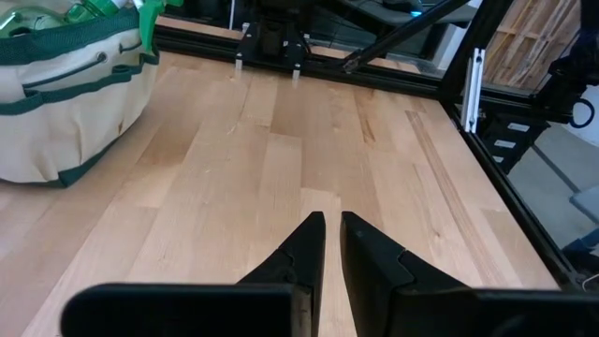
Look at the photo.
Looking through the camera, pixel (128, 256) is about 257 mm away.
The range from the camera to pixel (441, 259) is 317 mm.
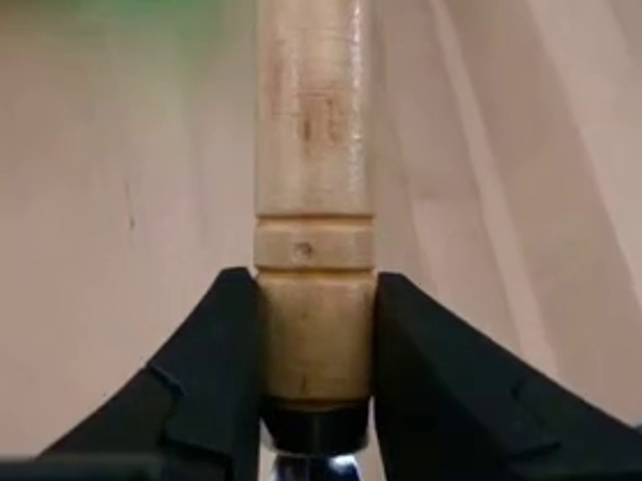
Looking through the camera, pixel (498, 136) is about 358 mm away.
The range from the camera to pixel (120, 286) is 291 mm.
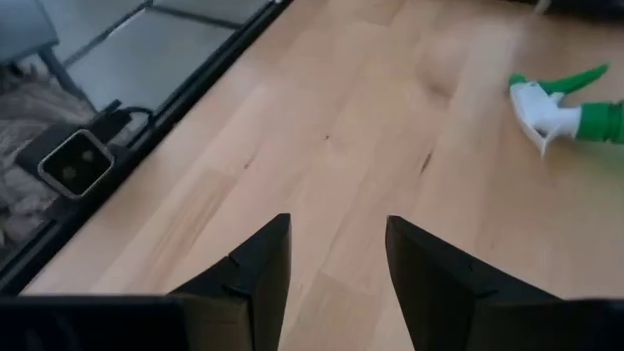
Looking through the camera, pixel (194, 233) is about 246 mm away.
The range from the camera to pixel (146, 101) is 355 mm.
